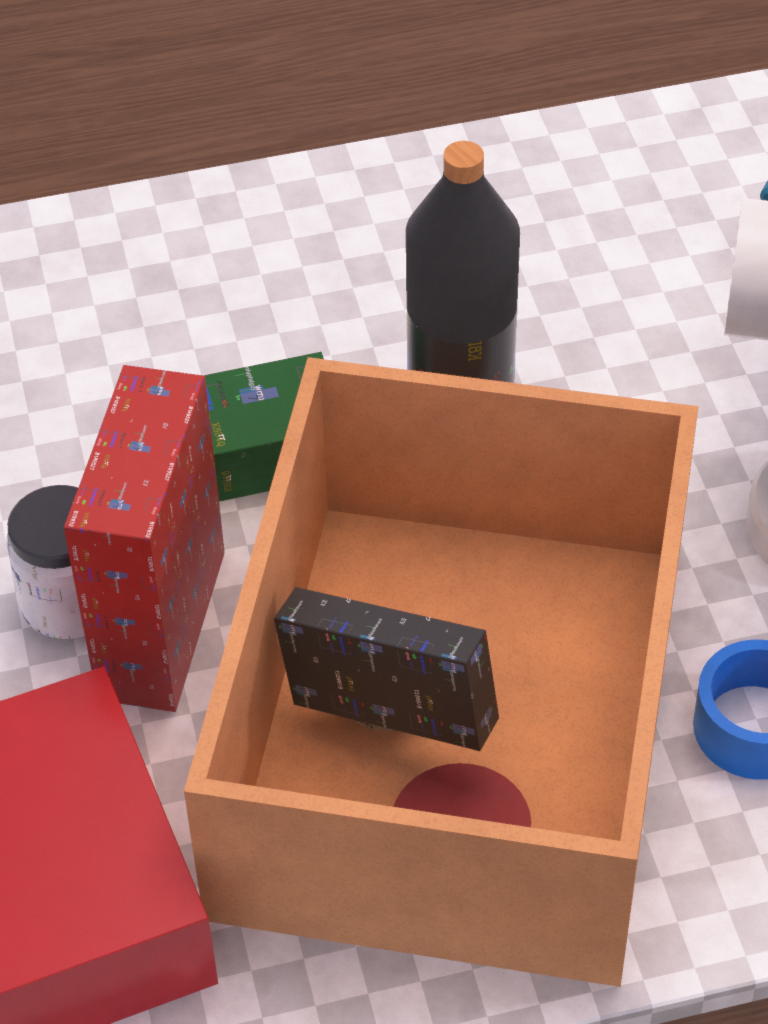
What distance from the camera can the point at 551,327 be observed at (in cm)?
203.4

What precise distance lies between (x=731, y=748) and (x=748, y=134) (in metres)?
0.72

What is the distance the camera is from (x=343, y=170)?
7.114 ft

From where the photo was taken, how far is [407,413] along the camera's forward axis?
70.52 inches

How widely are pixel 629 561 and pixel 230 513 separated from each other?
0.33 m

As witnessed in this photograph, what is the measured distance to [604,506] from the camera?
6.011ft

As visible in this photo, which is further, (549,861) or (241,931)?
(241,931)

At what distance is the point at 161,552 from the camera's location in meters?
1.66

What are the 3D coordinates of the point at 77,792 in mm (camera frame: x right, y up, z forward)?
(-215, -196, 1624)

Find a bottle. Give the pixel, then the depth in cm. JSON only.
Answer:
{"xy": [462, 274], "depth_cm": 175.1}

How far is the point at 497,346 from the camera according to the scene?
182.5 cm

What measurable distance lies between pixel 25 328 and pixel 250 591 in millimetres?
512

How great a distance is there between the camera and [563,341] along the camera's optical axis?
79.63 inches

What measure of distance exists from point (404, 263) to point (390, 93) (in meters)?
1.22

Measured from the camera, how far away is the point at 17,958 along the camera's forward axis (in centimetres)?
154.1

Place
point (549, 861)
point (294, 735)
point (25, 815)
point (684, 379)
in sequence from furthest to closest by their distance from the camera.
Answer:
1. point (684, 379)
2. point (294, 735)
3. point (25, 815)
4. point (549, 861)

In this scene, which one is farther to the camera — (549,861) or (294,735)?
(294,735)

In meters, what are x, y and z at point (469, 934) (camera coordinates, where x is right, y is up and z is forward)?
(0.059, -0.292, 1.606)
